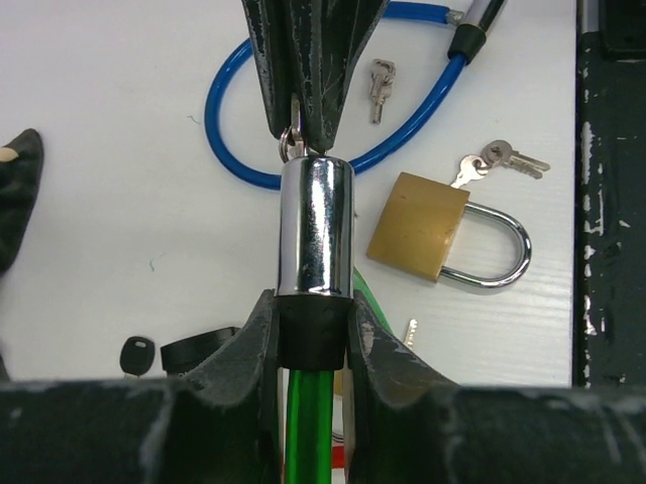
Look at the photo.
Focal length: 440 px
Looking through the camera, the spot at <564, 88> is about 12.4 in away.
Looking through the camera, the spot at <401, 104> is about 13.5 in away.
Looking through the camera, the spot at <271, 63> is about 4.6 in away.
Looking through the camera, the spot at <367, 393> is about 2.6 in away.
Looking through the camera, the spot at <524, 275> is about 11.1 in away.
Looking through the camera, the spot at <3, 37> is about 19.8 in away.
